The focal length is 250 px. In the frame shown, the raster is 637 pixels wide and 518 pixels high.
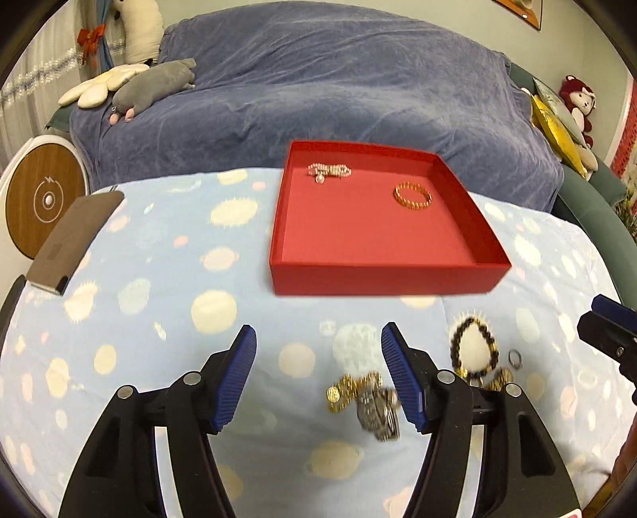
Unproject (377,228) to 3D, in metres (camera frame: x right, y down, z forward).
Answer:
(0.071, -0.049, 0.296)

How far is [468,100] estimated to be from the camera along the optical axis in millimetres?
818

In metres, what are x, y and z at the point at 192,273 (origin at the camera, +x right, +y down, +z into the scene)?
(-0.135, 0.005, 0.237)

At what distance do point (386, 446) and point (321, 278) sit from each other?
149 millimetres

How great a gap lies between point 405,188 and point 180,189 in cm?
35.2

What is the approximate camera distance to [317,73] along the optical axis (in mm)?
818

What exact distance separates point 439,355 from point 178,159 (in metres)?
0.917

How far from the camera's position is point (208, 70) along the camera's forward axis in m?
0.855

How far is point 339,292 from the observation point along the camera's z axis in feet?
0.735

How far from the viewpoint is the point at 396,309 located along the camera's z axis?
0.226 m

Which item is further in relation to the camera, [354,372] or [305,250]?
[305,250]

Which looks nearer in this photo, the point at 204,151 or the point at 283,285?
the point at 283,285

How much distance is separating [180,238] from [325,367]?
0.225m

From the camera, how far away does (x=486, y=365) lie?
188mm

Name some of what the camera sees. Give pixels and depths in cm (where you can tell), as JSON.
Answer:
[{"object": "red tray", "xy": [382, 274], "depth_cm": 20.3}, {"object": "silver ring", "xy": [514, 357]}, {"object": "pearl necklace", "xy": [328, 171]}, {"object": "silver watch", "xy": [364, 401], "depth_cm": 16.6}, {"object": "dark bead bracelet", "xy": [473, 351]}, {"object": "grey phone", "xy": [71, 243]}]

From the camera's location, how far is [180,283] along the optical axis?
22.8 cm

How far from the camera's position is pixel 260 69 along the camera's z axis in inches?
32.69

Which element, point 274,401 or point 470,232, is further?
point 470,232
